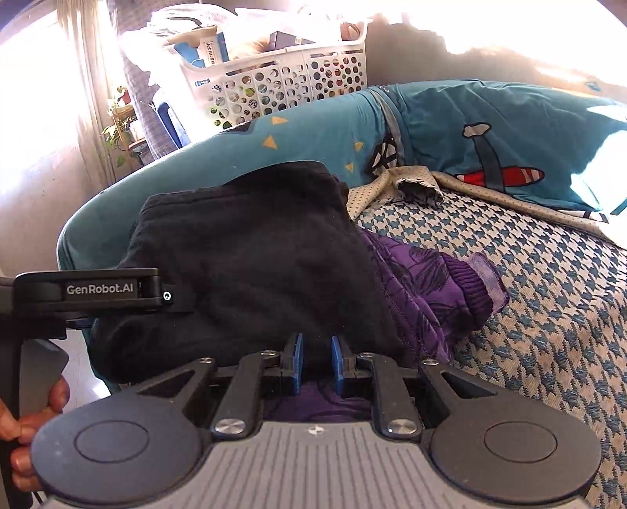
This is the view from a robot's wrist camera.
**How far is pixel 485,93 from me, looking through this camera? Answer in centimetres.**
I'd estimate 32.7 centimetres.

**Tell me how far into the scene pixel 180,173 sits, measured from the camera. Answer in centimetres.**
Roughly 31.0 centimetres.

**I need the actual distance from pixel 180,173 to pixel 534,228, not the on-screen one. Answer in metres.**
It comes to 0.436 metres.

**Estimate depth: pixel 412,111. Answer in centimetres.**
The depth is 43.8 centimetres.

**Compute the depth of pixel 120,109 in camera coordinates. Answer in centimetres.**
The camera is 104.3 centimetres from pixel 120,109.

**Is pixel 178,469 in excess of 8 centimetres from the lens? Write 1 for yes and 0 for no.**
0

